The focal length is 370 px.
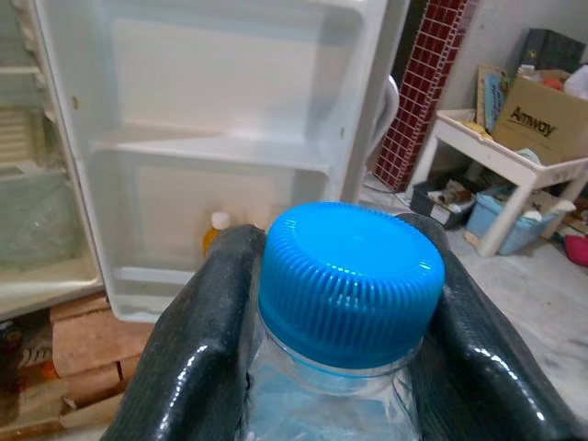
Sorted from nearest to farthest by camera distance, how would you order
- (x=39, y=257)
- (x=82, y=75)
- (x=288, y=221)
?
(x=288, y=221) < (x=82, y=75) < (x=39, y=257)

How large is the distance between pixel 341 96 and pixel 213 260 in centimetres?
45.7

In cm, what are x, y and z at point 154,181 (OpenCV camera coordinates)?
(-21.0, -5.6, 58.0)

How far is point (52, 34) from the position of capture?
393 millimetres

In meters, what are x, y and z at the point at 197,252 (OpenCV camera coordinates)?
(-0.165, 0.063, 0.672)

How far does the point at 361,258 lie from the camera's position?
0.208 ft

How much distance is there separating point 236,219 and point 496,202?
118.2 centimetres

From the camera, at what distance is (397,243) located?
6.9 centimetres

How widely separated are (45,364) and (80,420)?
0.19 m

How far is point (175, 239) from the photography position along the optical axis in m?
0.65

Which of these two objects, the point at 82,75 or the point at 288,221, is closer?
the point at 288,221

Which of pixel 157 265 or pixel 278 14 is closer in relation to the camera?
pixel 278 14

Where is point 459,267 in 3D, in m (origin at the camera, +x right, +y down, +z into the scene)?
(0.034, 0.010, 0.073)

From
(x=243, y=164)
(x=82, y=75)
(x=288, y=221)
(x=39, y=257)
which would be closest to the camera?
(x=288, y=221)

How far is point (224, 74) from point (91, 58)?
0.16 m

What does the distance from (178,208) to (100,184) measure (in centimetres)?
13.1

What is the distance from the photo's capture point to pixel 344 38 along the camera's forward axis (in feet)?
1.48

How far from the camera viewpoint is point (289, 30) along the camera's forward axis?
0.46 metres

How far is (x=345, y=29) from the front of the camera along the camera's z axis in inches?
17.40

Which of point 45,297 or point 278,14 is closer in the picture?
point 278,14

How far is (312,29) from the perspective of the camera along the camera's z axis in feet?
1.50

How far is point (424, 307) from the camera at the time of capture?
0.202 ft

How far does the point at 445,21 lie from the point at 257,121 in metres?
1.18
